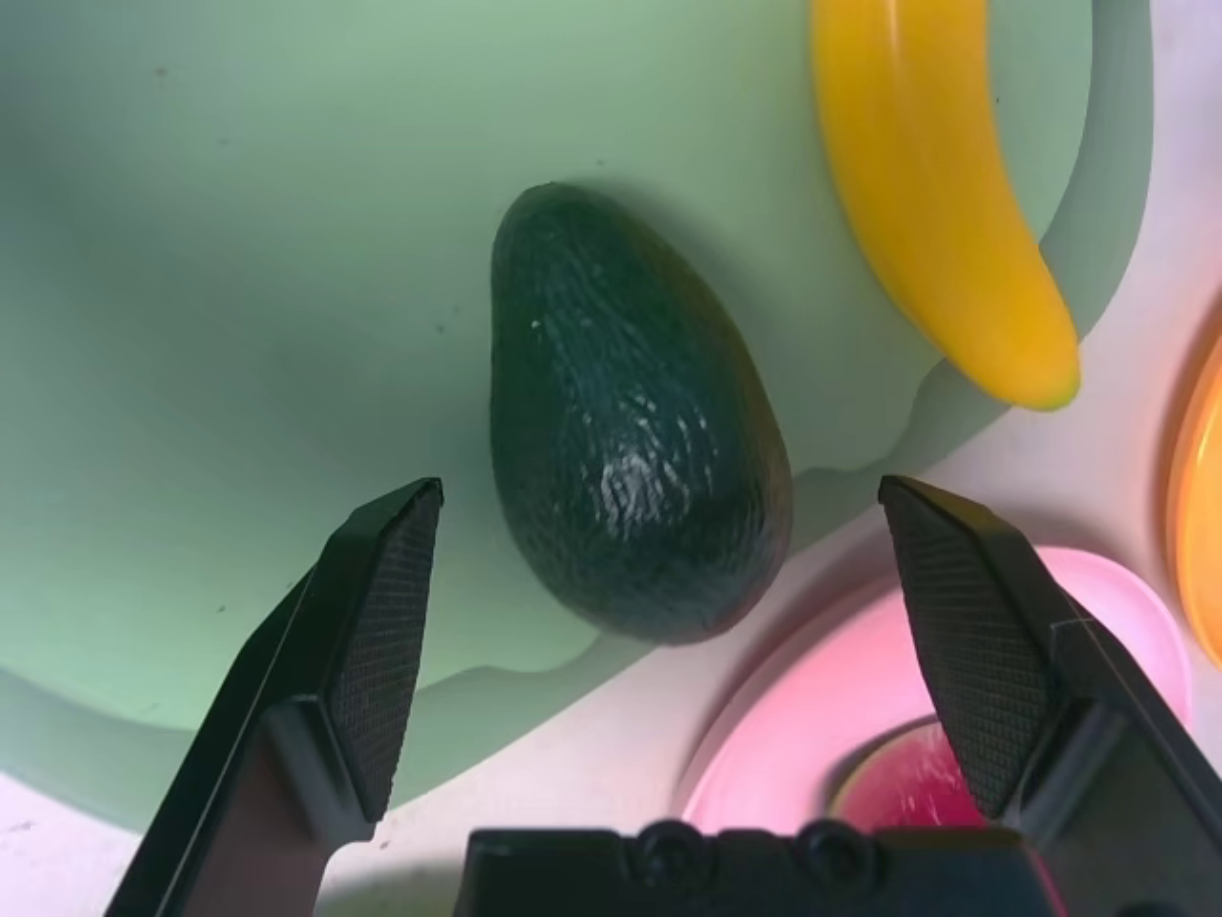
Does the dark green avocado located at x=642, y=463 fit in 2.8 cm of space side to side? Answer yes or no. no
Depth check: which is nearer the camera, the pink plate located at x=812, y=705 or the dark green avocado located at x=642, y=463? When the pink plate located at x=812, y=705 and the dark green avocado located at x=642, y=463 are compared by distance to the camera, the closer is the dark green avocado.
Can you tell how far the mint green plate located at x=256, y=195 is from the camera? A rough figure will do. The range from the camera to the mint green plate located at x=256, y=195 is 14 cm.
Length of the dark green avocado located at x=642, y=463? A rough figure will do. In the real world, the longest dimension of the dark green avocado located at x=642, y=463 is about 8 cm.
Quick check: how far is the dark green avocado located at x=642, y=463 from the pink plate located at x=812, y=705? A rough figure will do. A string stretched from the dark green avocado located at x=642, y=463 to the pink plate located at x=812, y=705 would measure 11 cm.
